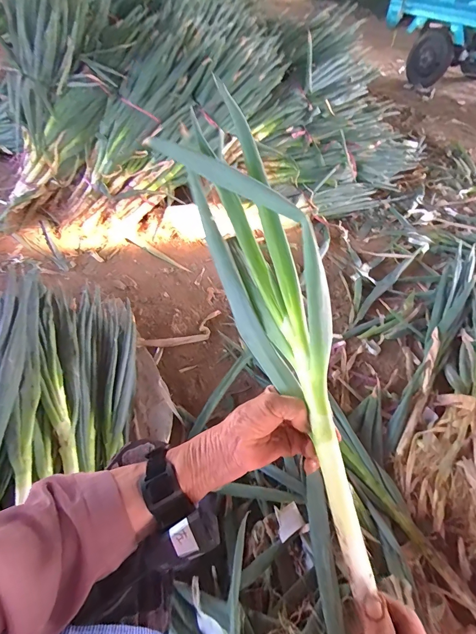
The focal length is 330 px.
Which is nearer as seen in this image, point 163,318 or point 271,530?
point 271,530

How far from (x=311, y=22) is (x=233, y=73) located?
661 mm

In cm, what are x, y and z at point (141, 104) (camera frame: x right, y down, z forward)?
(-38.1, -84.2, 129.8)

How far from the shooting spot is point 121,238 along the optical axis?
4.755ft

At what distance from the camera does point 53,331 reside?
0.888m

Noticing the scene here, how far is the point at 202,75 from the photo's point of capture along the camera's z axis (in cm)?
125.1

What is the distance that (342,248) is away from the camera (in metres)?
1.402

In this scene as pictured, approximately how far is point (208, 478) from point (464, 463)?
0.649 meters

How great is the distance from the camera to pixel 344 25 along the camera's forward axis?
5.184 ft

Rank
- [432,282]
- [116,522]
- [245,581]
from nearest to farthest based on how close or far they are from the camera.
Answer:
[116,522]
[245,581]
[432,282]

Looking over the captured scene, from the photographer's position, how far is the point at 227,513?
0.727m

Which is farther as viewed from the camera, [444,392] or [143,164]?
[143,164]

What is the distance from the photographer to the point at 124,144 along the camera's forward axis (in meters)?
1.288

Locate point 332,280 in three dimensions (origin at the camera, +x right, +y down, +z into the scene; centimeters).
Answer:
(37.0, -14.3, 128.2)

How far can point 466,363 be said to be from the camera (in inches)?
36.91

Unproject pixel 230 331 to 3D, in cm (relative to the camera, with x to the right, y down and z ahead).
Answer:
(-2.7, 4.8, 109.2)

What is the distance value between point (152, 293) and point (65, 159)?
2.456 ft

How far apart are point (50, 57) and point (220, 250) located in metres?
1.493

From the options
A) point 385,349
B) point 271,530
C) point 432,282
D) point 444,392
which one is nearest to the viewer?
point 271,530

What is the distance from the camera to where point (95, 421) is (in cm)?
81.0

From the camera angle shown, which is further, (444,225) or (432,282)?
(444,225)

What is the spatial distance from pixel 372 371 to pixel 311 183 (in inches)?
36.14

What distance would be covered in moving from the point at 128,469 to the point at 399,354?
91.6 cm
